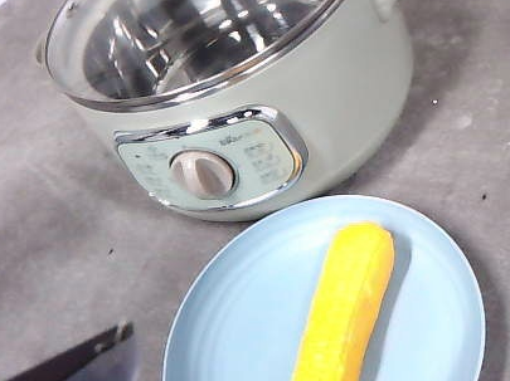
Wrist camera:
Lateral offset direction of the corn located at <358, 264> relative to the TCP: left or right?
right
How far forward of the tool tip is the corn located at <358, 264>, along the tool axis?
0.194 m
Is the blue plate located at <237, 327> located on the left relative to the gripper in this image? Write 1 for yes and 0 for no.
1
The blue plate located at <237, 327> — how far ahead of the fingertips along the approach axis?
0.214 m
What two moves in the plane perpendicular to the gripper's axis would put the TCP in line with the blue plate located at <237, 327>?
left by 0.067 m / down by 0.127 m
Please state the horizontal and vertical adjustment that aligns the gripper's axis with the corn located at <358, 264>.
right by 0.012 m / down by 0.071 m
